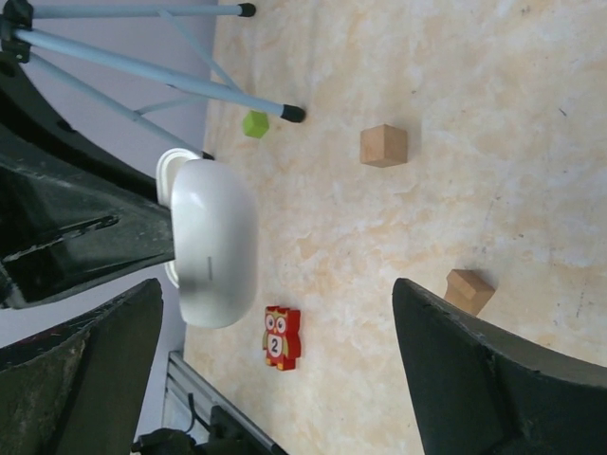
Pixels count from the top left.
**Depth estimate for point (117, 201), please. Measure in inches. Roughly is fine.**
Around 6 in

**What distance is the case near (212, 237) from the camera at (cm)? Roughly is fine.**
Around 14 cm

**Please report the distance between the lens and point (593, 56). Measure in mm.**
Around 263 mm

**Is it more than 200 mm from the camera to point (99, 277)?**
No

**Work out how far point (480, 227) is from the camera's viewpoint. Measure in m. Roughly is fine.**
Around 0.31 m

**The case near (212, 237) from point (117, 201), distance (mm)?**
Around 48 mm

